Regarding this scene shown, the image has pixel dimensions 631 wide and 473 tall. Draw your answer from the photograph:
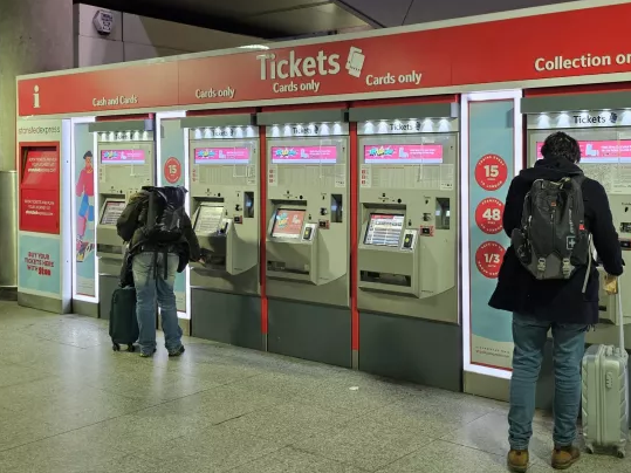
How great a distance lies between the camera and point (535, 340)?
145 inches

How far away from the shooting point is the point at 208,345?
20.9 feet

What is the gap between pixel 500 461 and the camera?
380cm

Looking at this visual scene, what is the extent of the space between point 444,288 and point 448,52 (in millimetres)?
1610

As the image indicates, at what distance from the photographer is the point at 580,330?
361cm

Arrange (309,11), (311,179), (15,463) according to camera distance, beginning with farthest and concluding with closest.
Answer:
(309,11) → (311,179) → (15,463)

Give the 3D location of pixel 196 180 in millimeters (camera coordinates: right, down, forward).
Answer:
(-1048, -499, 6511)

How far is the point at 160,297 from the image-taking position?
5.99 meters

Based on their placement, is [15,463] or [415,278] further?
[415,278]

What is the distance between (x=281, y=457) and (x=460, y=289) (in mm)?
1698

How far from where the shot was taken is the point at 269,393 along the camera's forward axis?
5030 mm

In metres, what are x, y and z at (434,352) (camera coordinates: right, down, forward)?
(0.83, 0.80, 5.09)

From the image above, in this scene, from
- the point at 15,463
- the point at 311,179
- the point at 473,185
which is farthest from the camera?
the point at 311,179

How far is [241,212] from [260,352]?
1.17 m

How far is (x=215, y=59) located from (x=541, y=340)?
3.79m

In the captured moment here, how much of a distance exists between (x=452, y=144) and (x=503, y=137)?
383mm

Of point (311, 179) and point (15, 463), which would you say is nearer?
point (15, 463)

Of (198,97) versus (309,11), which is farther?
(309,11)

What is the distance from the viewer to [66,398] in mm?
5047

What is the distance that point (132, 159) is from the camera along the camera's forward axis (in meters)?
7.10

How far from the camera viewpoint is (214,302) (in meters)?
6.48

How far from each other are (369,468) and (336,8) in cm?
691

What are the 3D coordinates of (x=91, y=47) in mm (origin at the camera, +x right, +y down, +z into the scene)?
(-2757, -2348, 9071)
